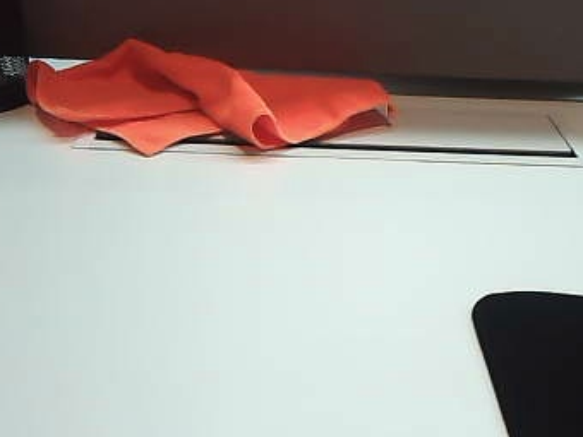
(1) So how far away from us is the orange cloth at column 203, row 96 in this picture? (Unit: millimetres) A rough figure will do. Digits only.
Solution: 630
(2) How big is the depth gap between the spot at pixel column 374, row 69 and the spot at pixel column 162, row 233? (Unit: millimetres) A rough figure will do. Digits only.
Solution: 223
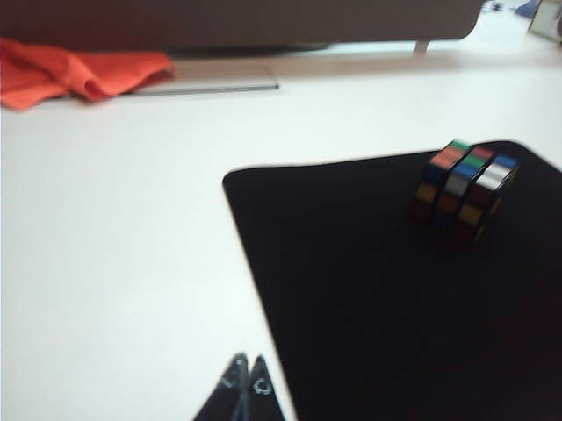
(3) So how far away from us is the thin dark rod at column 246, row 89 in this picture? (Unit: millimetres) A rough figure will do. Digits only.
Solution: 570
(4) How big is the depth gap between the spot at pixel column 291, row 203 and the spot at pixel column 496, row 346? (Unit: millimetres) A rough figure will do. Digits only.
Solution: 107
